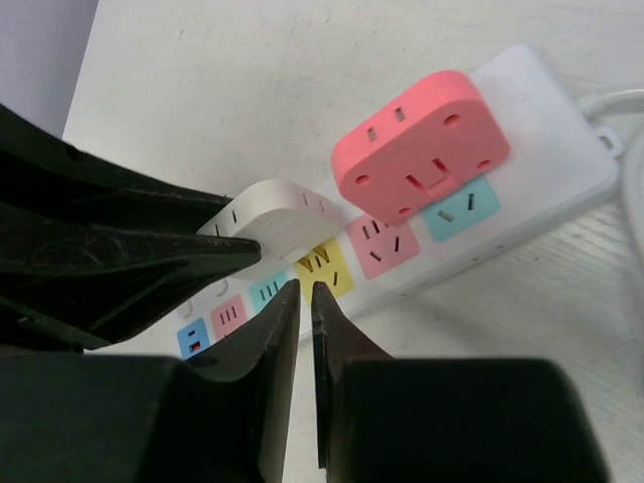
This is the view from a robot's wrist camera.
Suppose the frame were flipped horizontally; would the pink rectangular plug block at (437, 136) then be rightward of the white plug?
No.
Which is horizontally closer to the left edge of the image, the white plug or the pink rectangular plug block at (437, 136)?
The white plug.
